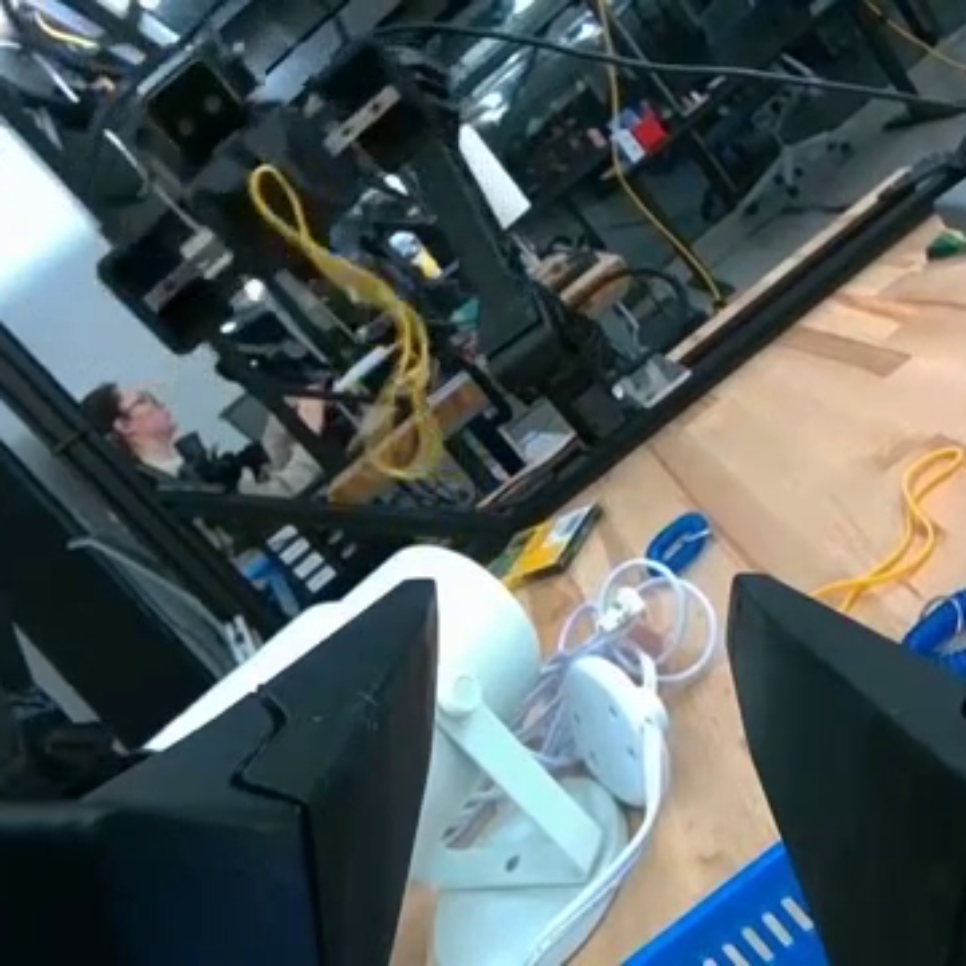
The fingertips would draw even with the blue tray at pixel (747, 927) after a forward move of 9.1 cm.
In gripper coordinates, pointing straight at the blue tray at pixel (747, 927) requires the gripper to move down.
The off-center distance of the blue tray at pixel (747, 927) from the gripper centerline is 5.3 cm right.
